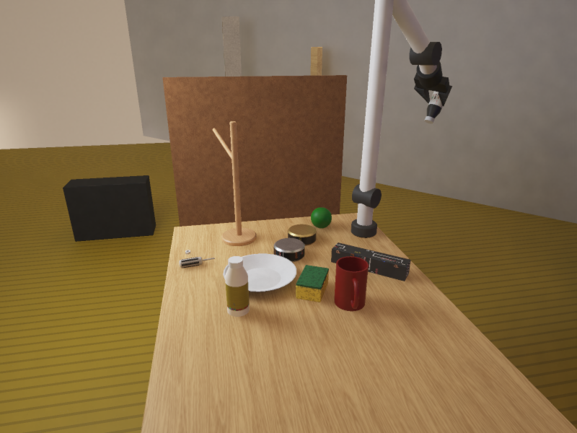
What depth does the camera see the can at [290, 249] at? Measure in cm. 105.2 centimeters
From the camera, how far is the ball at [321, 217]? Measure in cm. 122.0 centimeters
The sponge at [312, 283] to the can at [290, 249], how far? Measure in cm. 18.2 centimeters
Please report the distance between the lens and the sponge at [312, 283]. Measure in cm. 88.9 centimeters
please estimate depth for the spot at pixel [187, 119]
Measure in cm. 142.4 centimeters
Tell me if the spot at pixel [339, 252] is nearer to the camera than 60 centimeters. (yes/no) no
